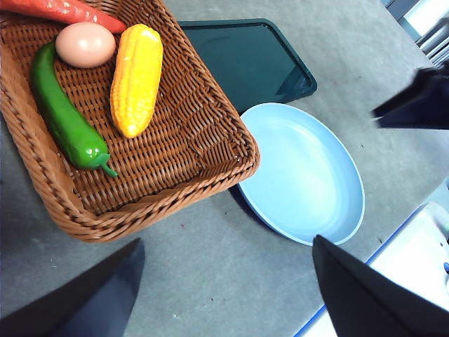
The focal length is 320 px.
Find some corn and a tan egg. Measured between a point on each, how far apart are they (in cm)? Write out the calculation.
Corn: pixel (137, 78), depth ≈ 30.9 cm
Tan egg: pixel (86, 43), depth ≈ 31.6 cm
Gap across the image ≈ 6.3 cm
Depth gap = 31.6 − 30.9 = 0.7 cm
Distance = √(gap across the image² + depth gap²) = √(6.3² + 0.7²) = 6.3 cm
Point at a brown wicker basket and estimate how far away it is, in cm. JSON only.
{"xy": [204, 150], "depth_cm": 35.2}
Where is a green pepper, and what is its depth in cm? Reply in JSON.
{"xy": [66, 116], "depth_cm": 27.5}
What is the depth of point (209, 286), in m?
0.30
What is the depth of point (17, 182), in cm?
27.2
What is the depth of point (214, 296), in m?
0.30
